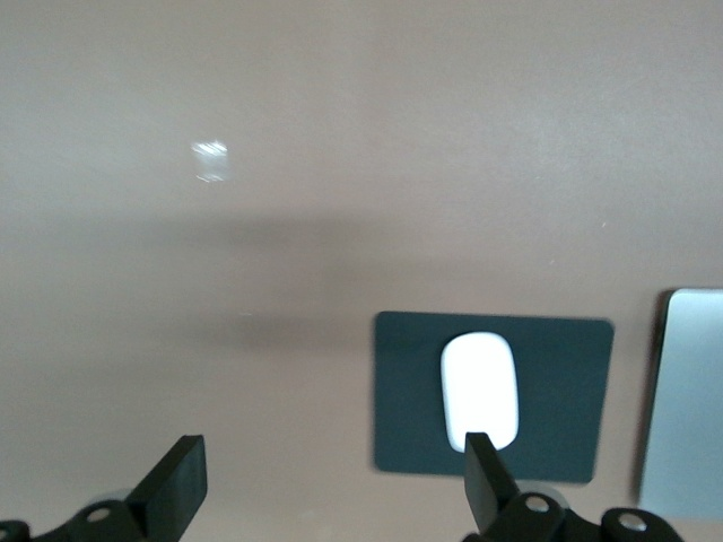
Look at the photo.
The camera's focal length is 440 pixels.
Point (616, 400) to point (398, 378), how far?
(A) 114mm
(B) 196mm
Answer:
(B)
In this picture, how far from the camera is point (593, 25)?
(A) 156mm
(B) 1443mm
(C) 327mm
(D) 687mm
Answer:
(C)
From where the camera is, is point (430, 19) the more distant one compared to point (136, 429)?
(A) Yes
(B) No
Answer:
(B)
